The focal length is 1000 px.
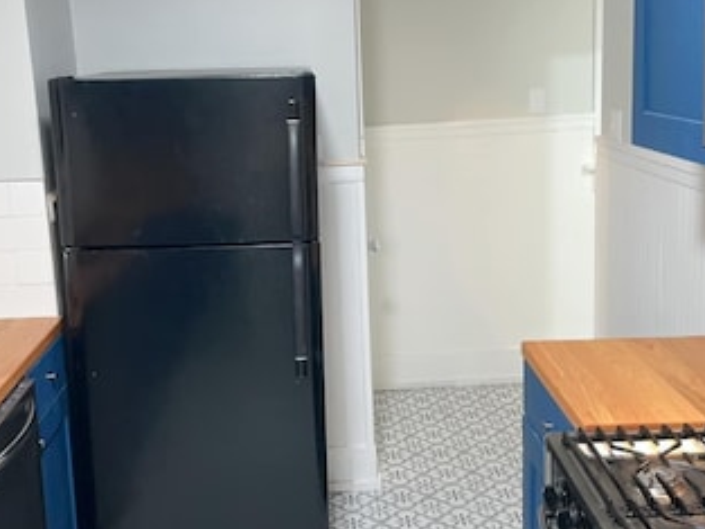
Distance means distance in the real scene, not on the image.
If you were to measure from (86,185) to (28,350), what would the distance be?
0.47 m

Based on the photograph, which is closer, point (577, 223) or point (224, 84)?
point (224, 84)

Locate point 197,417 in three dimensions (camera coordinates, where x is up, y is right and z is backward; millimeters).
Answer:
(-441, -449, -2871)

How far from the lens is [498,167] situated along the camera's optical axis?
176 inches

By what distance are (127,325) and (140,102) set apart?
0.63 meters

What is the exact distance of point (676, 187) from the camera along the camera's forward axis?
2.86m

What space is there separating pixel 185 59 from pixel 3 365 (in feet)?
4.32

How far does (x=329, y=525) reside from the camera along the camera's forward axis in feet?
10.7

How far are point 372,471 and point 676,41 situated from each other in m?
1.95

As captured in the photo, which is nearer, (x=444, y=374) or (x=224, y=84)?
(x=224, y=84)

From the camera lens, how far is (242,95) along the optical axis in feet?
8.82

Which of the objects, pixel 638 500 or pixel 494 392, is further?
pixel 494 392

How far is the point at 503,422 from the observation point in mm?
4286

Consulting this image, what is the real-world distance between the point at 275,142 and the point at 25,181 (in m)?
0.76

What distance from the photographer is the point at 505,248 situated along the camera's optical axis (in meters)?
4.56

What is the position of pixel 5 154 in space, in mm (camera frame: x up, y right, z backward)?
(320, -1005, -2851)

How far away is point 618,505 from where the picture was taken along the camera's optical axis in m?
1.59

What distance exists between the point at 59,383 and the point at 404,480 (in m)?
1.45

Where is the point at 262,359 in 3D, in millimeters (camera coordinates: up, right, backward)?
(-269, -258, -2843)

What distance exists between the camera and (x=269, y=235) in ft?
9.09

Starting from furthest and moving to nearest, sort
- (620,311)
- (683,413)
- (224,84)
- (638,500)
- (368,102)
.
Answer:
(368,102), (620,311), (224,84), (683,413), (638,500)

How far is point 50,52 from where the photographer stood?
9.88ft

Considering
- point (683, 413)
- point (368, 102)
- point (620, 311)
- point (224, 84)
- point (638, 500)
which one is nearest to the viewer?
point (638, 500)
